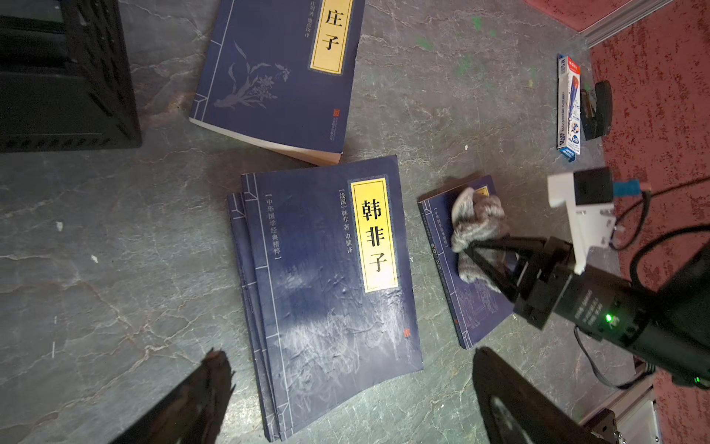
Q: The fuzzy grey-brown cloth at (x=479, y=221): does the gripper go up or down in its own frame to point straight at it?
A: Down
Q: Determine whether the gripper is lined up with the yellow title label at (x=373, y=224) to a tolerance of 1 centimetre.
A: No
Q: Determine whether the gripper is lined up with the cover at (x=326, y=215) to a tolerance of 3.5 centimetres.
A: Yes
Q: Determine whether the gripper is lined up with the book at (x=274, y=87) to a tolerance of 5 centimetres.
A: No
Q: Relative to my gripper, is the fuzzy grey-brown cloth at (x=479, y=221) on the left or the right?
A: Right
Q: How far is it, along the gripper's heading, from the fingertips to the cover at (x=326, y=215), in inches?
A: 4.9 inches
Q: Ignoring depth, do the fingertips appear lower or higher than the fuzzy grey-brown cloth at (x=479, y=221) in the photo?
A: Lower
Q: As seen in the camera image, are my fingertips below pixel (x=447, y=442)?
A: No
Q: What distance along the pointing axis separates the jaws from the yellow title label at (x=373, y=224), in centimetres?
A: 12.7 centimetres
